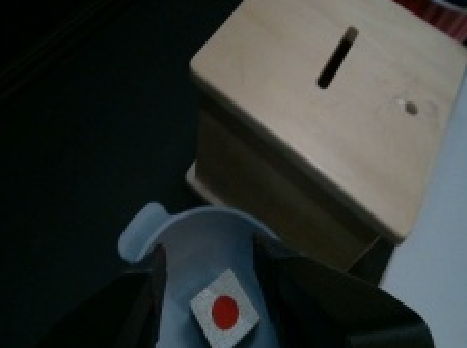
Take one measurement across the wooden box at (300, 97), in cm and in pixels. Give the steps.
True size ≈ 14.6 cm
Opposite edges: (205, 45), (430, 169)
Size in the image = √((430 - 205)² + (169 - 45)²) = 257 px
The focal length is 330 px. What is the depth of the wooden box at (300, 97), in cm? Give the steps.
Distance from the camera = focal length × true size / size in the image = 330 × 14.6 / 257 = 18.7 cm
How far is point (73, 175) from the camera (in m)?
0.291
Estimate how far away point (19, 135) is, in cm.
30.2
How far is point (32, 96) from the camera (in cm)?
31.9
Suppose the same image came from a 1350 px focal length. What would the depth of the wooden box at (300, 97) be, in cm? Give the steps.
Distance from the camera = focal length × true size / size in the image = 1350 × 14.6 / 257 = 76.7 cm
